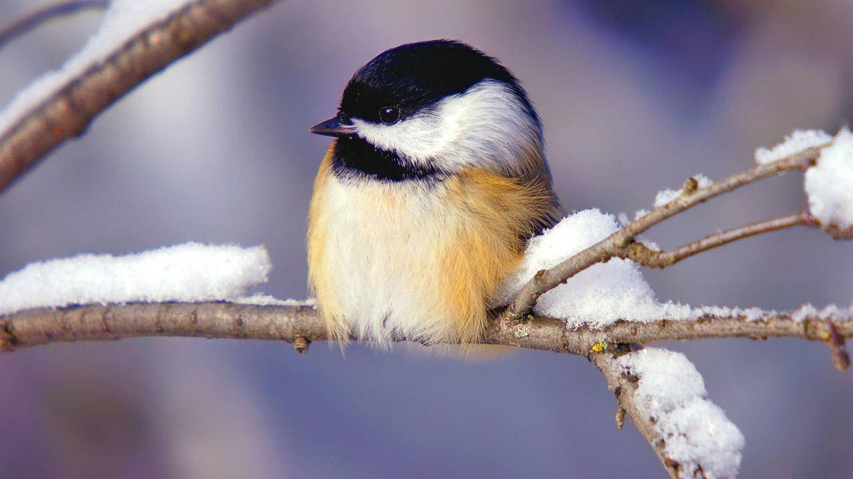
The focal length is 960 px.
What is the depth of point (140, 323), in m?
0.220
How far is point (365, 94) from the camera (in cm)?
22.0
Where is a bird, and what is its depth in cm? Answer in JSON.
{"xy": [425, 195], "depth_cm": 21.2}
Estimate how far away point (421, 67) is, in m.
0.217
